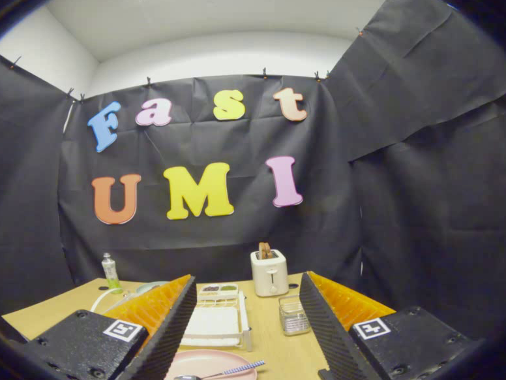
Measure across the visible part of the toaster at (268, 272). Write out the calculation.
Real size ≈ 12.4 cm
Opposite edges: (252, 275), (287, 270)
Apparent size = √((287 - 252)² + (275 - 270)²) = 35 px
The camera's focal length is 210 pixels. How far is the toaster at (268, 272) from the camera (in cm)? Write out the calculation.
Depth = focal length × real size / apparent size = 210 × 12.4 / 35 = 74.4 cm
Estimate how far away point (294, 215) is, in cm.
109.0
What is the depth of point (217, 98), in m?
1.153
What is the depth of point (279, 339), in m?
0.391
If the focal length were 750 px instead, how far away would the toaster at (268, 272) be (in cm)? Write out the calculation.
Depth = focal length × real size / apparent size = 750 × 12.4 / 35 = 265.7 cm
